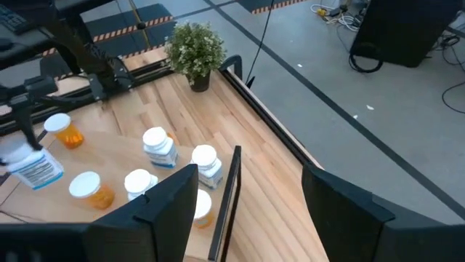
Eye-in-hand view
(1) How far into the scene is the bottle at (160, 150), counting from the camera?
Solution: 0.412 meters
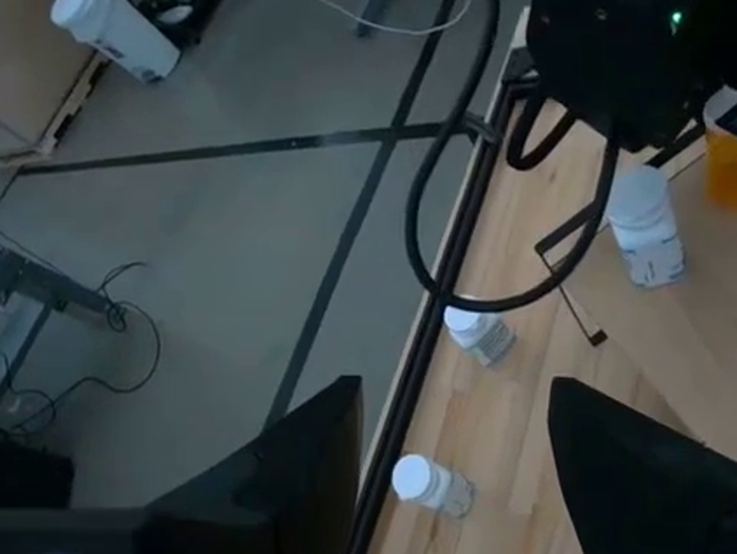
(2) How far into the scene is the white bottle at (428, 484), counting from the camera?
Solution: 0.491 meters
